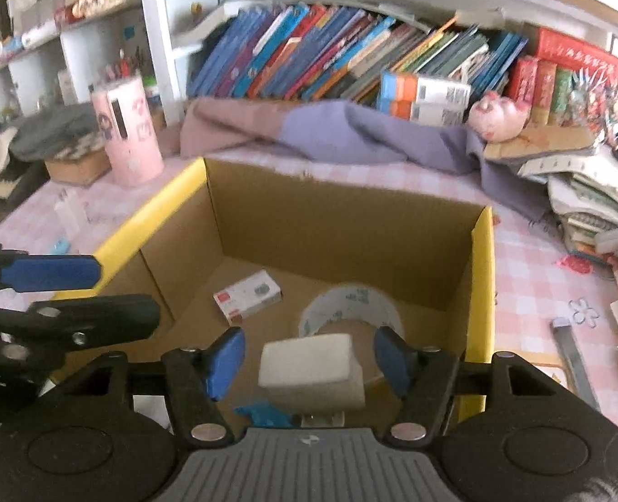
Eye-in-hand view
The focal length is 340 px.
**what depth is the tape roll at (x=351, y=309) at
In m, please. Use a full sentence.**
The depth of the tape roll at (x=351, y=309) is 0.277 m.

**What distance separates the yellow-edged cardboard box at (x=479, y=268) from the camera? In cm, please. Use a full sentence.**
Looking through the camera, the yellow-edged cardboard box at (x=479, y=268) is about 18.7 cm away.

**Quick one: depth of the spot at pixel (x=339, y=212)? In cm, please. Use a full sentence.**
The distance between the lens and the spot at pixel (x=339, y=212) is 26.1 cm.

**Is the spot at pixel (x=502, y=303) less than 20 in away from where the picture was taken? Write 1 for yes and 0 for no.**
1

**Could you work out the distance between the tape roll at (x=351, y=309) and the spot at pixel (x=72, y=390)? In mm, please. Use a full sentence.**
The tape roll at (x=351, y=309) and the spot at pixel (x=72, y=390) sit about 233 mm from each other.

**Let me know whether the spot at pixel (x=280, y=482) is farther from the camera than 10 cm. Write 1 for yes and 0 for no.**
0

